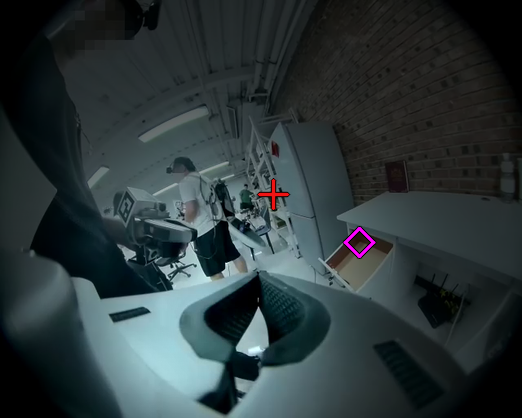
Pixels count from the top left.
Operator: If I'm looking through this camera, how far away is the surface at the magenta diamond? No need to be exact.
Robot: 0.7 metres
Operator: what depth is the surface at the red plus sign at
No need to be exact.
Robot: 2.3 metres
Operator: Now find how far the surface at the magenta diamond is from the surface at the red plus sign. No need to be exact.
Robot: 1.7 metres
